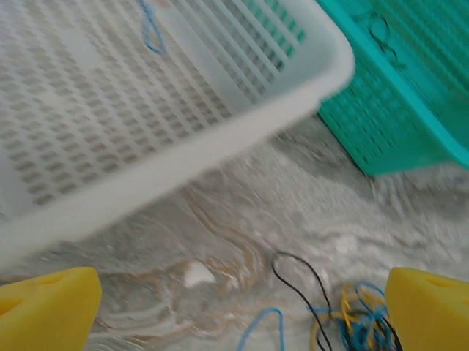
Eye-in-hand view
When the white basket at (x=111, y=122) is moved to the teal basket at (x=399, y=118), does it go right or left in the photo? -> Right
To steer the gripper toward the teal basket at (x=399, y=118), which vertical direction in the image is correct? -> Up
